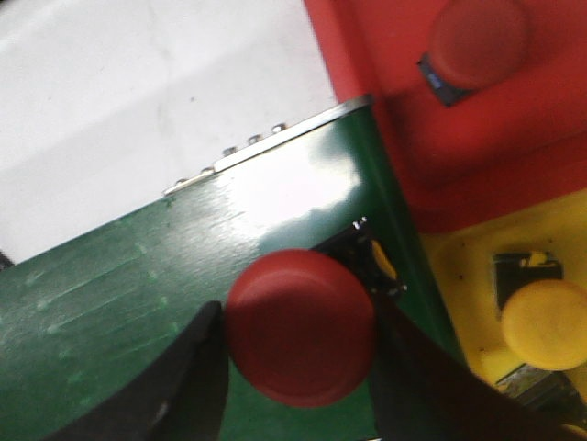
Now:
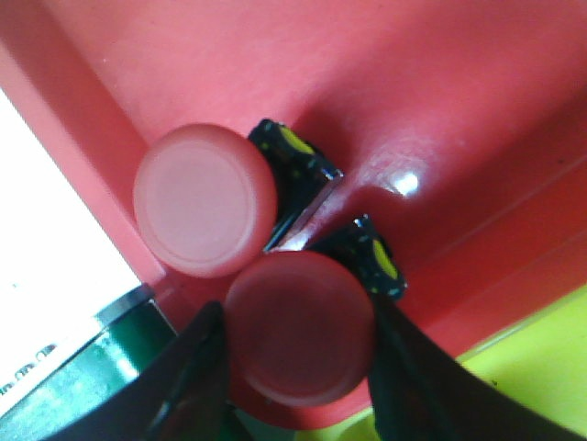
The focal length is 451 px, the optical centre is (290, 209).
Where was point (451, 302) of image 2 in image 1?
[561, 165]
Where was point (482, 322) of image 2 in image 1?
[579, 179]
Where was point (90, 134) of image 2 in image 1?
out of view
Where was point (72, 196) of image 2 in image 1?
[268, 41]
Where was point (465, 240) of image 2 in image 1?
[567, 138]
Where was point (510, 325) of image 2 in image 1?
out of view
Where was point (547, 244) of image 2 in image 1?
out of view
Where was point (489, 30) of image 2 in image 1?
out of view
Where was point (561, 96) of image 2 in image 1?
out of view
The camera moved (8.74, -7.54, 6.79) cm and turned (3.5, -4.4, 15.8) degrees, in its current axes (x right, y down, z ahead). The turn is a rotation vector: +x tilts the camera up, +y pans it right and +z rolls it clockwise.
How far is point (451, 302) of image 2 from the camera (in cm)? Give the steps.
In image 1: (561, 165)
Lens distortion: small
With the camera's turn undone = (561, 165) rotated by (-3.5, 4.4, -15.8) degrees = (587, 111)
Parallax in y = 111 - 302 = -191 px
Pixels from centre = 111 - 209 = -98 px
Depth = (focal length * move down - pixels from centre * move ahead) / parallax = (451 * (-7.54) - (-98) * 6.79) / (-191) = (-3400.54 - (-665.42)) / (-191) = -2735.12 / (-191) = 14.3 cm
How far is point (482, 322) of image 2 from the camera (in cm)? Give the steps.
In image 1: (579, 179)
Lens distortion: small
With the camera's turn undone = (579, 179) rotated by (-3.5, 4.4, -15.8) degrees = (611, 120)
Parallax in y = 120 - 322 = -202 px
Pixels from centre = 120 - 209 = -89 px
Depth = (focal length * move down - pixels from centre * move ahead) / parallax = (451 * (-7.54) - (-89) * 6.79) / (-202) = (-3400.54 - (-604.31)) / (-202) = -2796.23 / (-202) = 13.8 cm
